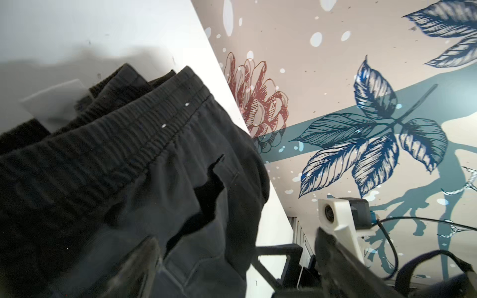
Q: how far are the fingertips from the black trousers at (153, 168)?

Roughly 82 mm.

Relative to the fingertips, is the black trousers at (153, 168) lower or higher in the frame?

Higher.

